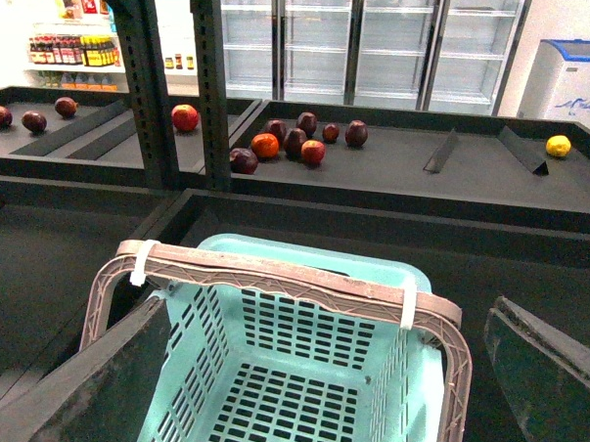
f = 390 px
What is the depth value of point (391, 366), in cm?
Around 47.4 centimeters.
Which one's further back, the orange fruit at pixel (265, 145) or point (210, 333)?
It would be the orange fruit at pixel (265, 145).
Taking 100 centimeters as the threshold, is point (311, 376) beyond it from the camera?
no
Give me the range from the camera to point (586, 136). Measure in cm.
Depth: 134.0 centimeters.
